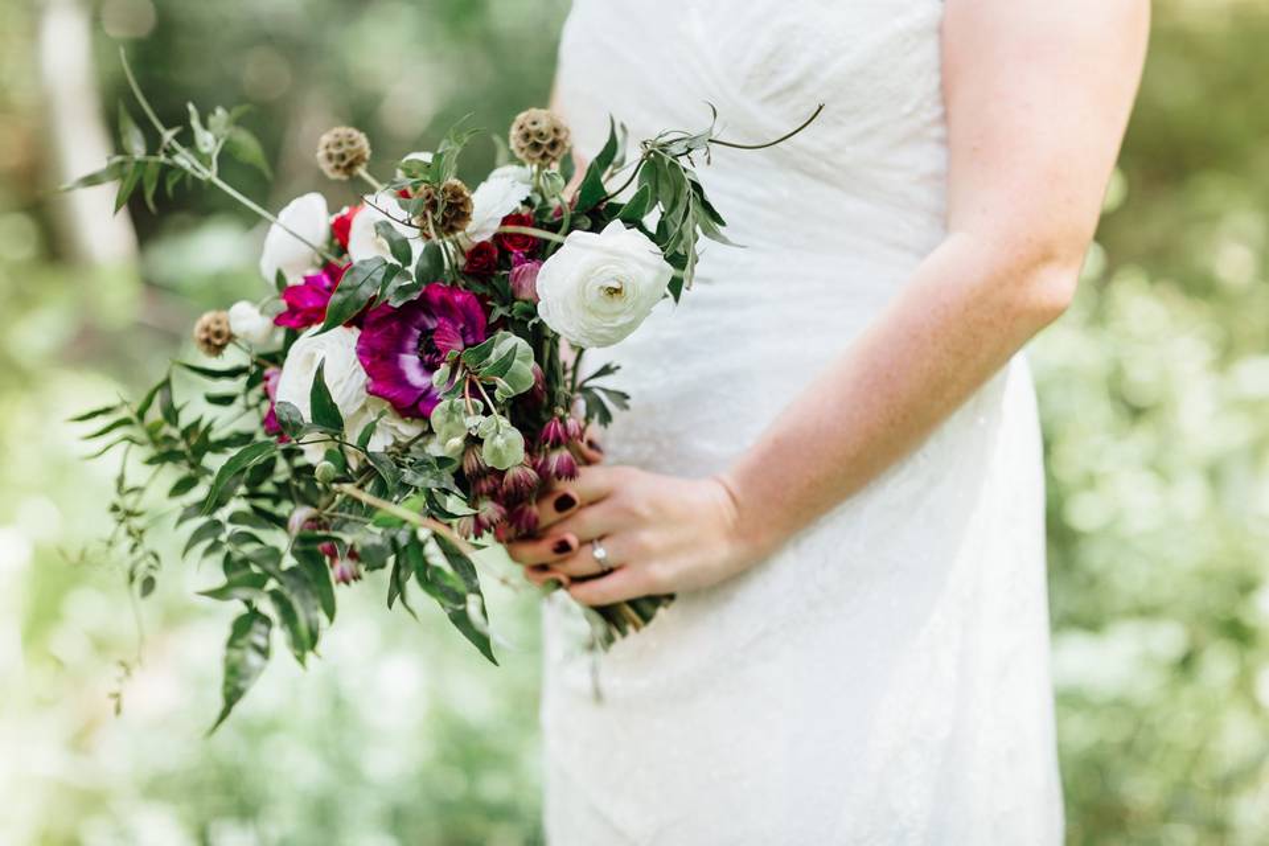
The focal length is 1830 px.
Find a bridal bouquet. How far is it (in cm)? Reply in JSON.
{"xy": [394, 369], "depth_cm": 102.8}
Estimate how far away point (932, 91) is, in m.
1.142
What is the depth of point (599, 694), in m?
1.285
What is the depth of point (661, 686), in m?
1.236
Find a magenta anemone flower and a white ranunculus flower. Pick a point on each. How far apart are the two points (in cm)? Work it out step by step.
Magenta anemone flower: at (417, 345), depth ≈ 103.3 cm
White ranunculus flower: at (340, 391), depth ≈ 102.3 cm
Gap across the image ≈ 4.9 cm
Depth gap = 103.3 - 102.3 = 1.0 cm
Straight-line distance = √(gap across the image² + depth gap²) = √(4.9² + 1.0²) = 5.0 cm
